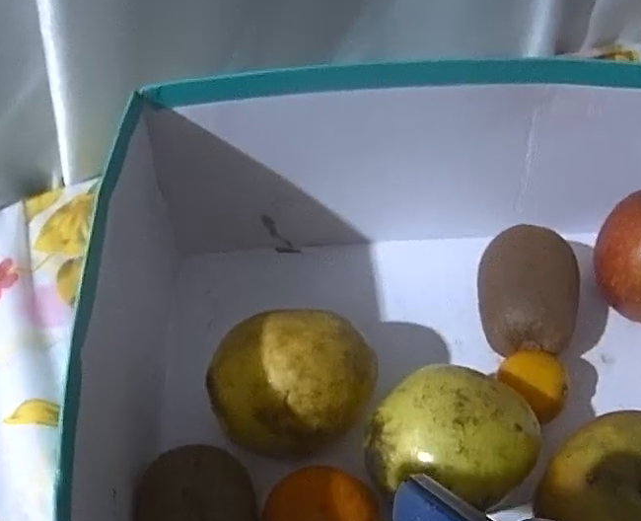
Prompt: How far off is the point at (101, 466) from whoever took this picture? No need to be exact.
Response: It's about 8 inches away.

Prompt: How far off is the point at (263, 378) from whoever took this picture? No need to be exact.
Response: It's about 10 inches away.

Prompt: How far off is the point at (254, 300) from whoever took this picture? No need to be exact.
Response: It's about 14 inches away.

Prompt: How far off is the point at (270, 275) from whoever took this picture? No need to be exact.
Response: It's about 14 inches away.

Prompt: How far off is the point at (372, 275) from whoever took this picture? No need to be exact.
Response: It's about 14 inches away.

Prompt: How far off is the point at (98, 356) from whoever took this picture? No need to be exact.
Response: It's about 9 inches away.

